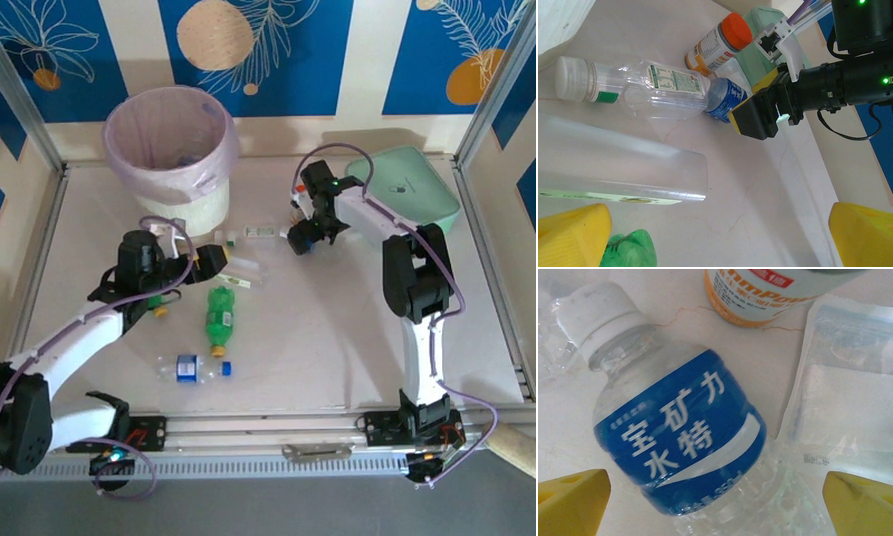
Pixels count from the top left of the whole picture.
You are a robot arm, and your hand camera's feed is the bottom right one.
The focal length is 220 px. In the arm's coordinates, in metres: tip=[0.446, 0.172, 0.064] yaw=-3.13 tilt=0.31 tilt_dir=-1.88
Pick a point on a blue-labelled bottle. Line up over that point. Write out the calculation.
Blue-labelled bottle: at (683, 436)
Where the gripper would land: (717, 480)
Gap right in the image: about -0.014 m
Gap up in the image: about 0.025 m
Image right, in the arm's axes = (cos(yaw), sin(yaw)) = (cos(-3.13), sin(-3.13)) = (-1.000, -0.012)
Image up, in the arm's axes = (-sin(yaw), cos(yaw)) = (0.012, -1.000)
Move = gap right * image right + gap up * image up = -0.014 * (-1.000, -0.012) + 0.025 * (0.012, -1.000) = (0.014, -0.025) m
Target = tip + move = (0.446, 0.172) + (0.014, -0.025) = (0.460, 0.147) m
Distance to move = sqrt(0.014^2 + (-0.025)^2) = 0.029 m
Lined up already (within 0.02 m)? 0.029 >= 0.02, so no
